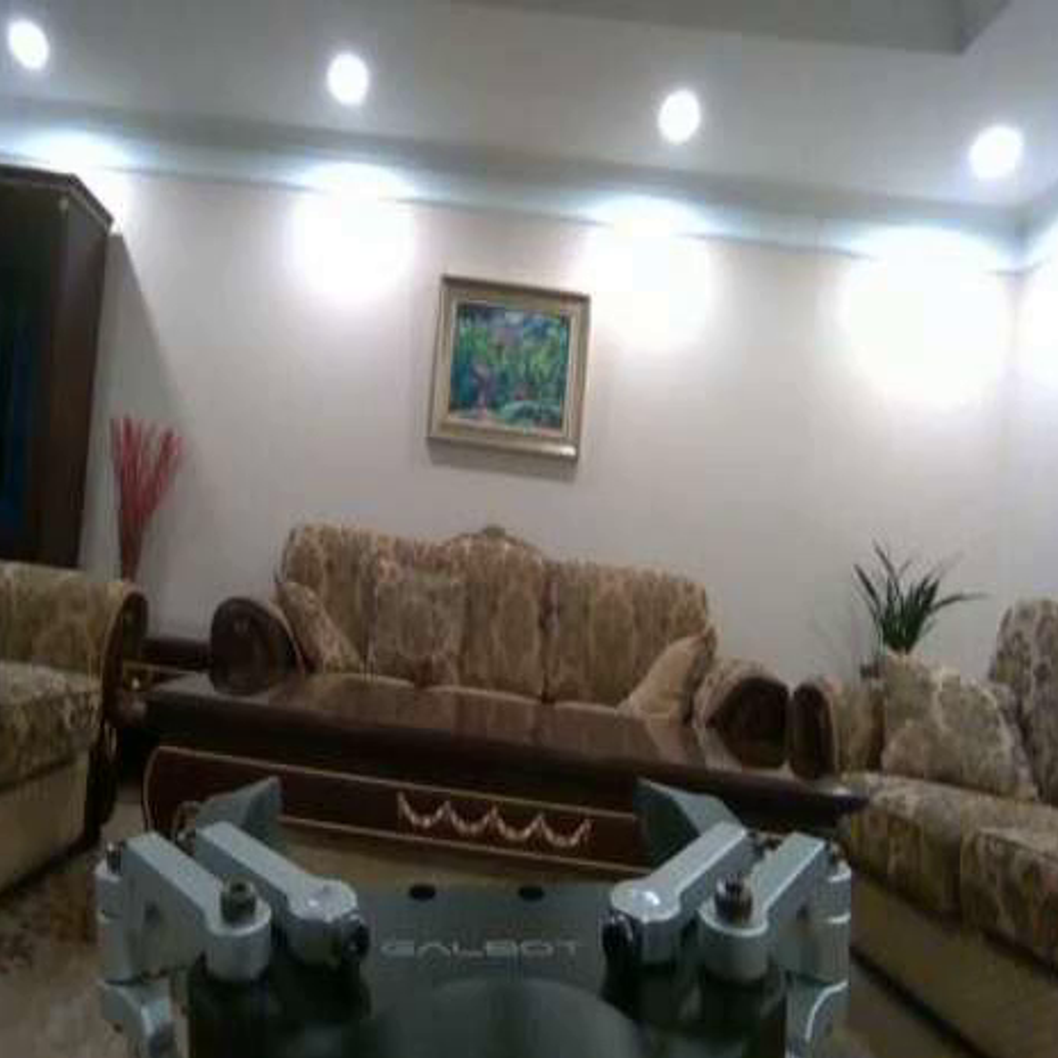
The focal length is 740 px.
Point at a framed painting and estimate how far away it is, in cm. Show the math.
Pixel: (506, 367)
Edges: (433, 361), (582, 376)
Size in the image = √((582 - 433)² + (376 - 361)²) = 150 px
True size ≈ 76.7 cm
Distance from the camera = focal length · true size / size in the image = 740 · 76.7 / 150 = 378.4 cm
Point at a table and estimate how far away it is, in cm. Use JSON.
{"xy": [481, 763], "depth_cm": 170.3}
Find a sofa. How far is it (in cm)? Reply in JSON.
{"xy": [481, 626], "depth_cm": 341.3}
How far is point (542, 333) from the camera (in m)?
3.775
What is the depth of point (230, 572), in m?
3.795
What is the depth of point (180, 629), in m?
3.446
